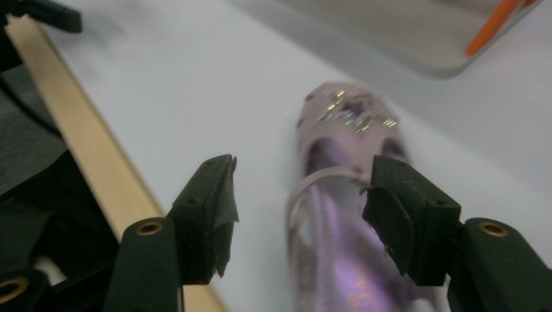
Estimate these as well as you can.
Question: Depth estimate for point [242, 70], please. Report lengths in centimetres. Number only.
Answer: 27.1

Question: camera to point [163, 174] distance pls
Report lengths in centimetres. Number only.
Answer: 21.3

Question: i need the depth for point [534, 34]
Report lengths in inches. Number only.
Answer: 10.6

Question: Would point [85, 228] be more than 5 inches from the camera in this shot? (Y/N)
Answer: Y.

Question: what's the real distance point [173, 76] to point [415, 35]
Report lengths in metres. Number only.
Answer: 0.236

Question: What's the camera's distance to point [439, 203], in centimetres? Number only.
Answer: 7.0

